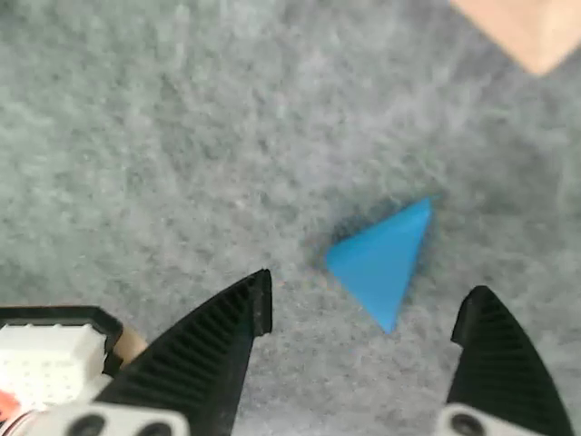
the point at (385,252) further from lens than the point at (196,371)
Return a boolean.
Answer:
True
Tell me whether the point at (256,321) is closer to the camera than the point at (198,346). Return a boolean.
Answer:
False
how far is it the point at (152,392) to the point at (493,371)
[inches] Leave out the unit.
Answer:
2.8
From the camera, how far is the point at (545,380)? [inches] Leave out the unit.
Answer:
3.4
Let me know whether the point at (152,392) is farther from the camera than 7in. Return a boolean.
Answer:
False
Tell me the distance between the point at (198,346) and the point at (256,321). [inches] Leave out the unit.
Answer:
1.0
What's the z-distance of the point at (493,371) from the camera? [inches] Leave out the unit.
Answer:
3.5
